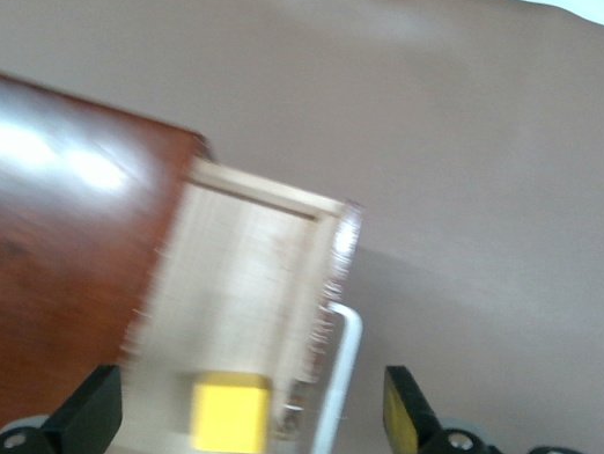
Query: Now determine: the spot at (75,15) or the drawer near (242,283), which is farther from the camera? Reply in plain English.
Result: My answer is the spot at (75,15).
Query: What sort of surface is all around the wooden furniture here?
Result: A plain greyish surface
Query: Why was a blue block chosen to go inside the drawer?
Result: The block in the drawer is actually yellow, not blue.
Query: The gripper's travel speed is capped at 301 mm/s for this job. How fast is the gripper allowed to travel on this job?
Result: It may travel at up to 301 mm/s.
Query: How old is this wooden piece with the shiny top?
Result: Can't tell its age from the photo
